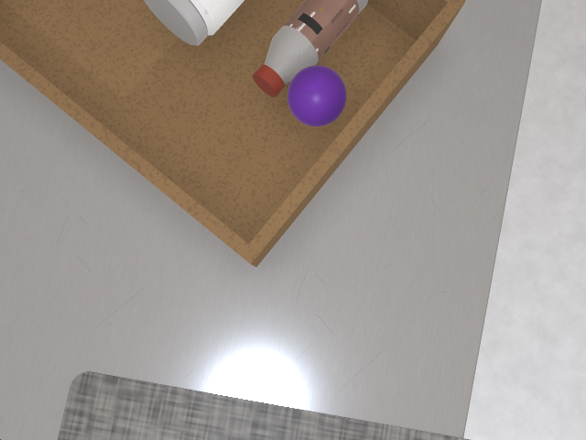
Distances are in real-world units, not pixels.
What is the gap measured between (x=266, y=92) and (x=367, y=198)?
0.479 ft

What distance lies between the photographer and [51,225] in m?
0.433

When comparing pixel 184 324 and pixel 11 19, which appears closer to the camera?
pixel 184 324

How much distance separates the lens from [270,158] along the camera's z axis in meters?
0.444

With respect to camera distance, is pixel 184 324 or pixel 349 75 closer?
pixel 184 324

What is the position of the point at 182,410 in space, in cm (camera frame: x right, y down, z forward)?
(-10.3, 17.7, 41.1)

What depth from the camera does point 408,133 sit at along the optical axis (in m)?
0.453

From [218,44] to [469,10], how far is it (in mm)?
270

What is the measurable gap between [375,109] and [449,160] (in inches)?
4.70

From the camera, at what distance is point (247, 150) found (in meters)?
0.444

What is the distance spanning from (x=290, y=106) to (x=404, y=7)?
0.153 metres

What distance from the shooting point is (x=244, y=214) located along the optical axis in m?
0.435

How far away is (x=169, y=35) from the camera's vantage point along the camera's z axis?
0.460 m

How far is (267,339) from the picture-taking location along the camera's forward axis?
0.422 m

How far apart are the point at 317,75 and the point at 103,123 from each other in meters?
0.221

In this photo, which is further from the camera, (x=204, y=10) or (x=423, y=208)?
(x=423, y=208)

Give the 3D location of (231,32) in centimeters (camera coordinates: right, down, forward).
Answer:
(-6.5, -19.6, 46.1)

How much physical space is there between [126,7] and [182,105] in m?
0.124

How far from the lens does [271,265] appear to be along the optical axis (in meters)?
0.432

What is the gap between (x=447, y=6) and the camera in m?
0.391

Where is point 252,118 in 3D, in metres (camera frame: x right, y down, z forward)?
(-0.041, -0.103, 0.449)
